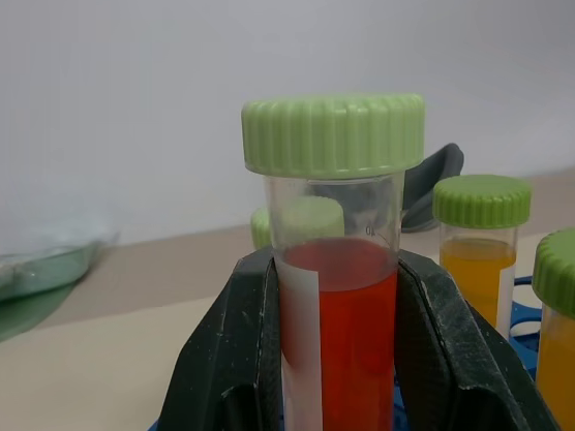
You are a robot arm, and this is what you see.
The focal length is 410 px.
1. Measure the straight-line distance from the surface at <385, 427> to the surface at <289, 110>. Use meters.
0.070m
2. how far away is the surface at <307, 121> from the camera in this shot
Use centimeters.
6.2cm
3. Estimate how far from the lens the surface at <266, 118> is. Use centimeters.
6.6cm
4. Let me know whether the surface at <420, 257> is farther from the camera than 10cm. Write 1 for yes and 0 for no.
0
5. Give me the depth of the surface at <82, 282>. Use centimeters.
42.9cm
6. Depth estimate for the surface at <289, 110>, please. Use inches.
2.5in
